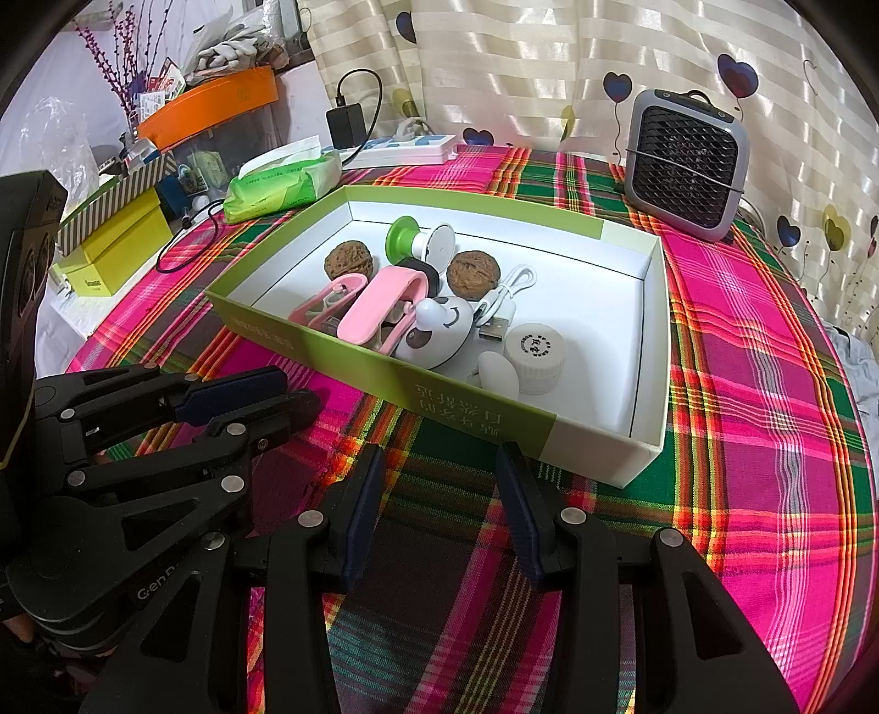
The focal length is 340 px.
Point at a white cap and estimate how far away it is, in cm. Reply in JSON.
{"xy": [535, 350], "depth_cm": 13.5}
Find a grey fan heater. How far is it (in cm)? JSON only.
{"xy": [688, 152], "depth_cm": 18.3}
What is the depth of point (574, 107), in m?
0.315
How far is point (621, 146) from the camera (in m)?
0.342
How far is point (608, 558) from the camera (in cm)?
5.9
